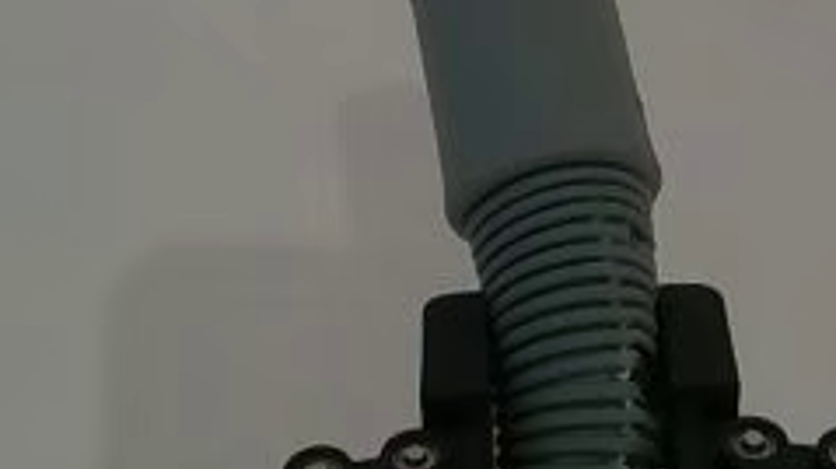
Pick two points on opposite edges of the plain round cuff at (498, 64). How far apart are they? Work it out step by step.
Actual size ≈ 2.5 cm
Opposite edges: (425, 82), (619, 35)
Apparent size = √((619 - 425)² + (82 - 35)²) = 200 px
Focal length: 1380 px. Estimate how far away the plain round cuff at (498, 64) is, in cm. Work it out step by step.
Distance from the camera = focal length · actual size / apparent size = 1380 · 2.5 / 200 = 17.2 cm
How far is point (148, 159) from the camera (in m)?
0.282
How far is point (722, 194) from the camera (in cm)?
30.3
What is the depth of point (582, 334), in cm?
15.7
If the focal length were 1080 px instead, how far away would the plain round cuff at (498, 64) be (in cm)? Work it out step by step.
Distance from the camera = focal length · actual size / apparent size = 1080 · 2.5 / 200 = 13.5 cm
